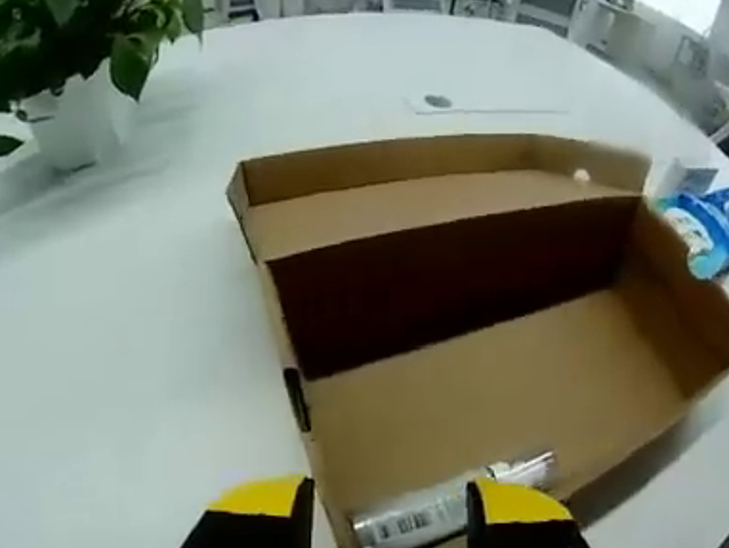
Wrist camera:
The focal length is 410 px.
(1) Pixel <592, 405> vs the brown cardboard shoe box at pixel <497, 316>: is the first one nearer the camera?
a) Yes
b) No
Solution: a)
(2) Using depth, how far is the round white tabletop at pixel <50, 352> from the brown cardboard shoe box at pixel <497, 316>?
a) 7.4 cm
b) 36.0 cm
c) 3.4 cm
d) 16.4 cm
Solution: b)
(3) Estimate the camera's range to the silver-and-white pump bottle at pixel <437, 508>.
a) 17.3 cm
b) 34.4 cm
Solution: a)
(4) Depth estimate for pixel <376, 84>, please.
a) 34.3 cm
b) 89.4 cm
c) 55.4 cm
d) 21.2 cm
Solution: c)
